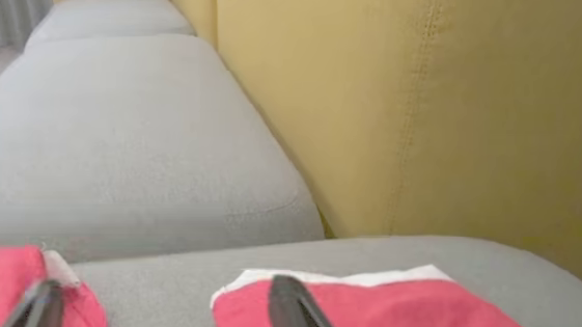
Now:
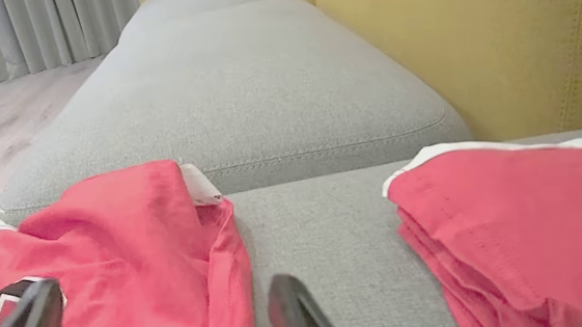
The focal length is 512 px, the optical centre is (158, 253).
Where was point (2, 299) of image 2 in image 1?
out of view
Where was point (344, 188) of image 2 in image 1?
[192, 278]
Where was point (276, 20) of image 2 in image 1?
[175, 63]
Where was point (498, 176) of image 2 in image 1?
hidden
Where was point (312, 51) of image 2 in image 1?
[199, 109]
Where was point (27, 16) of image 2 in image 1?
out of view
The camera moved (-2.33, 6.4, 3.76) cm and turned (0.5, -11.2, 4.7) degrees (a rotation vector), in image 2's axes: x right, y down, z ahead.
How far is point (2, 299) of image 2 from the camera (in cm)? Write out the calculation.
Match in image 1: out of view, so can't triangulate
Depth ~ 26.1 cm
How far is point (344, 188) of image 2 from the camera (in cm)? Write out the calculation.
Match in image 1: (192, 278)
Lens distortion: small
Without the rotation = (192, 278) rotated by (-0.5, 11.2, -4.7) degrees = (297, 276)
Shift in y = 276 - 188 = 88 px
Pixels from centre = 276 - 253 = 23 px
Depth = (focal length * move down - pixels from centre * move ahead) / shift = (512 * 6.4 - 23 * 3.76) / 88 = (3276.8 - 86.48) / 88 = 3190.32 / 88 = 36.3 cm
